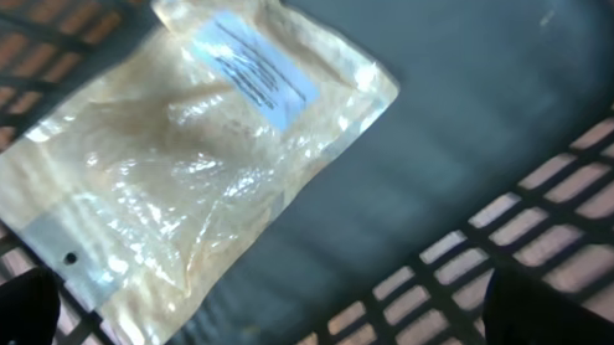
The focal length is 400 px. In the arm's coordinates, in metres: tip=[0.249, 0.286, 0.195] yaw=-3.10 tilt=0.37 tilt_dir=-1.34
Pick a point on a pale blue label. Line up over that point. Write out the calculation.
Pale blue label: pixel (231, 46)
Where the gripper would land: (279, 182)
Error right in the image ≈ -0.029 m
Error up in the image ≈ 0.080 m
Image right, in the arm's axes = (cos(yaw), sin(yaw)) = (cos(-3.10), sin(-3.10)) = (-0.999, -0.042)
Image up, in the arm's axes = (-sin(yaw), cos(yaw)) = (0.042, -0.999)
Move = error right × image right + error up × image up = -0.029 × (-0.999, -0.042) + 0.080 × (0.042, -0.999) = (0.032, -0.079) m
Target = tip + move = (0.249, 0.286) + (0.032, -0.079) = (0.281, 0.207) m
Length of the move = √(0.032² + (-0.079)²) = 0.085 m
Already lined up (within 0.02 m)? 0.085 ≥ 0.02, so no
